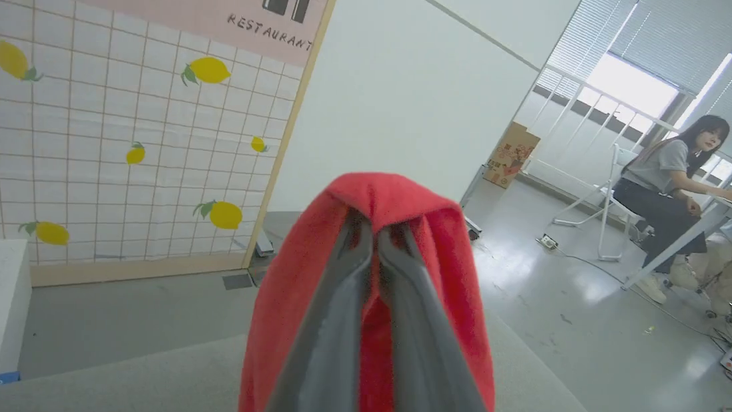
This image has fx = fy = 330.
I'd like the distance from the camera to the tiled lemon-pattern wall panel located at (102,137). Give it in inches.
I'd say 22.0 in.
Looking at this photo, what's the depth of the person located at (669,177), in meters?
It's roughly 2.075 m from the lens.
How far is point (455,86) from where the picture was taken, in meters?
Its depth is about 1.219 m.
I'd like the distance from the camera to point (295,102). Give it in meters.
Its depth is about 0.713 m.
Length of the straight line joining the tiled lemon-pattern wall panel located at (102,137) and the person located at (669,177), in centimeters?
Straight line: 289.4 cm.
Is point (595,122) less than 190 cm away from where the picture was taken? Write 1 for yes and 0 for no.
0
